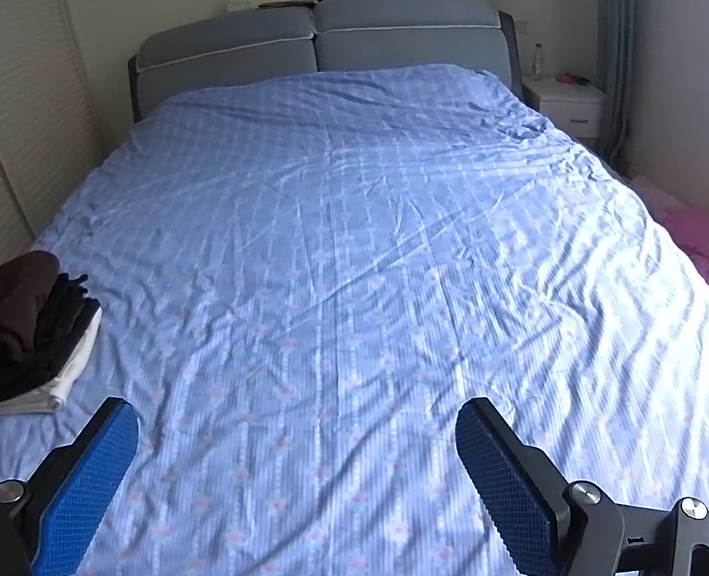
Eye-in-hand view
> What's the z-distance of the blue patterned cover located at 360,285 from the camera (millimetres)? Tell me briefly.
787 millimeters or so.
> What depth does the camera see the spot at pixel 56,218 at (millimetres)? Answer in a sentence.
It's roughly 1166 millimeters from the lens.
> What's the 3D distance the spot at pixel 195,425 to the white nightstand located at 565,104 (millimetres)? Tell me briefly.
About 2129 millimeters, straight-line.
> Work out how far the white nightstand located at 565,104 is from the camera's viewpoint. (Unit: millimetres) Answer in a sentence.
The camera is 1876 millimeters from the white nightstand located at 565,104.
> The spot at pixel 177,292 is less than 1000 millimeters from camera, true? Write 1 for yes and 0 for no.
1
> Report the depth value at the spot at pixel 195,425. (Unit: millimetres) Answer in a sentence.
The camera is 589 millimeters from the spot at pixel 195,425.
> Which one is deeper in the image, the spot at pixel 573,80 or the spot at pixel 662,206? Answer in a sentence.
The farther one is the spot at pixel 573,80.
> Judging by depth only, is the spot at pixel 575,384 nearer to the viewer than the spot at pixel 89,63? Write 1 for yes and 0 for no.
1
